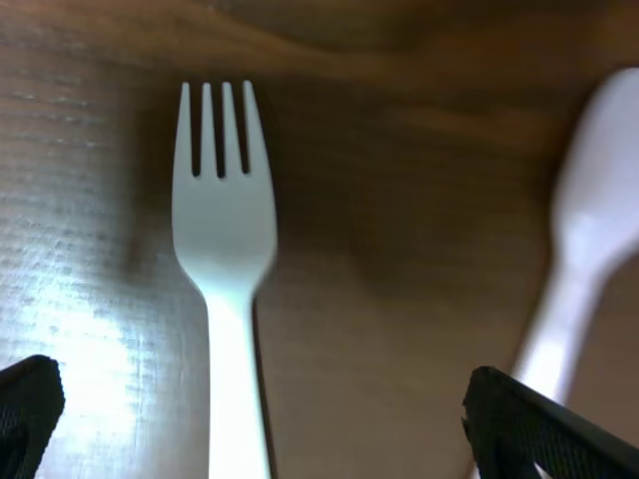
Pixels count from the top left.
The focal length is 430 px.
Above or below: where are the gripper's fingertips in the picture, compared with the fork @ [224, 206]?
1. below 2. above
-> 1
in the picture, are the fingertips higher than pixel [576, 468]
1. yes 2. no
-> 1
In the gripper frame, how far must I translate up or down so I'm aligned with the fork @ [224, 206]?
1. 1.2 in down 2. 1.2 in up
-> 2
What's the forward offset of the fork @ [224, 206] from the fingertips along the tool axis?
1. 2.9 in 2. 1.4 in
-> 2
